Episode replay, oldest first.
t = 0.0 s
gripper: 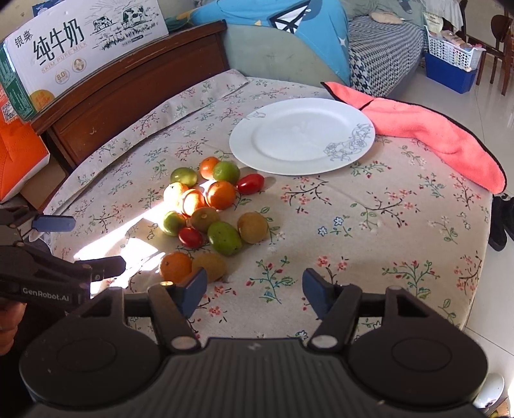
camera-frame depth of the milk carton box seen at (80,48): 0.288 m
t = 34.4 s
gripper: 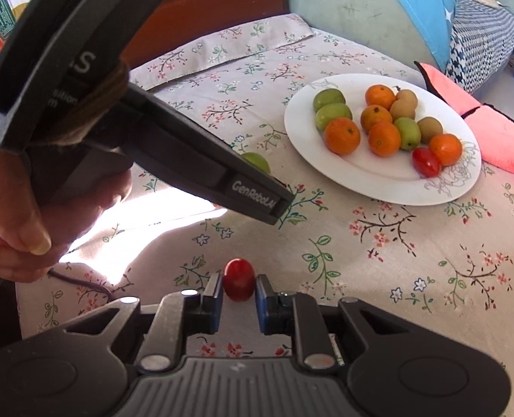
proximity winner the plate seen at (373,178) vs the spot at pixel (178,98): the plate seen at (373,178)
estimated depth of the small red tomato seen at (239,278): 0.134 m
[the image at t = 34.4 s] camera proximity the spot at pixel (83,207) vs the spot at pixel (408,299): the spot at pixel (83,207)
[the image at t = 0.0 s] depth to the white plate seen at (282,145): 0.313 m
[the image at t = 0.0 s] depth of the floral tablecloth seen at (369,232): 0.209 m
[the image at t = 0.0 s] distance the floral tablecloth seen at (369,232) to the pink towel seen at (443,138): 0.191 m
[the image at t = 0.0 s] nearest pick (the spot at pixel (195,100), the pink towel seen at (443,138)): the pink towel seen at (443,138)
